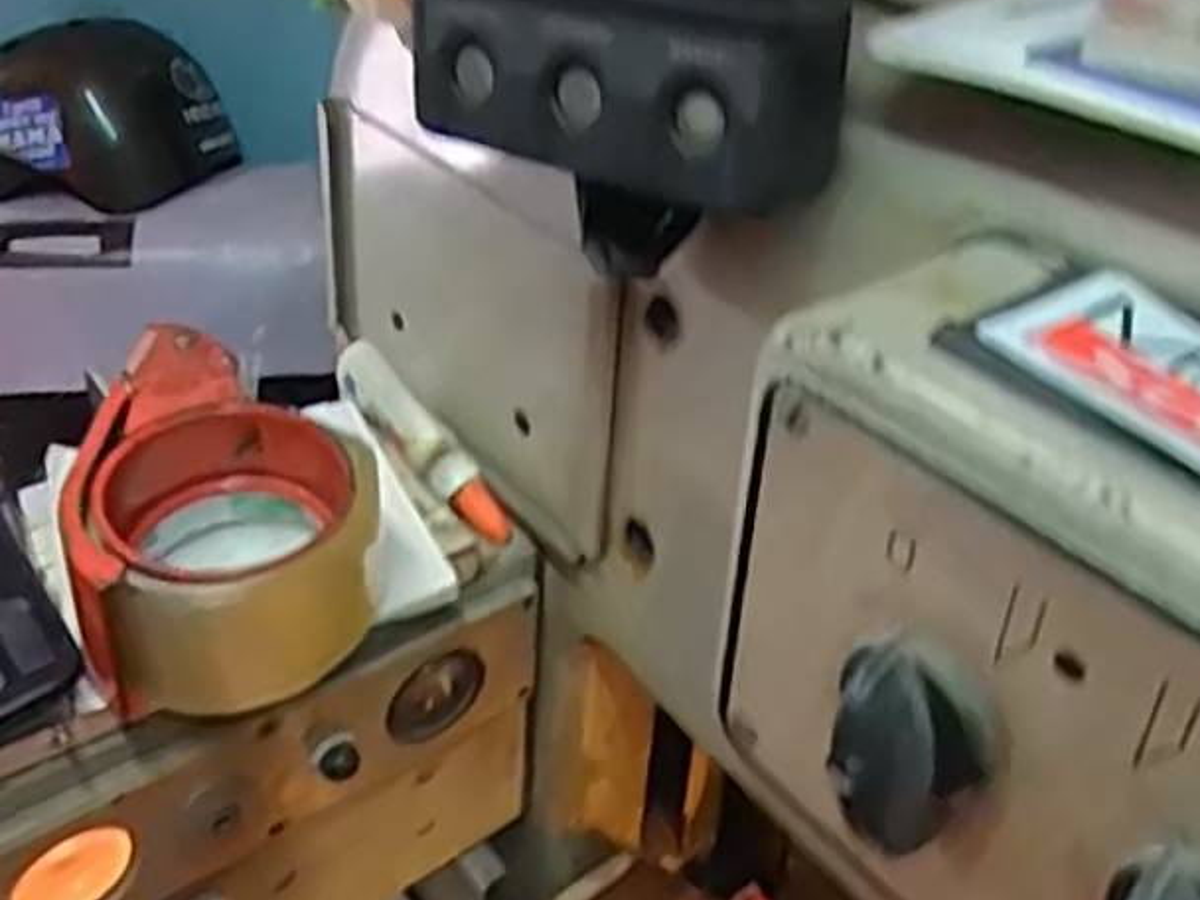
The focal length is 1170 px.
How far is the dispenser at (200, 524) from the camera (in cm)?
40.5
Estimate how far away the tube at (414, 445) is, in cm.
49.0
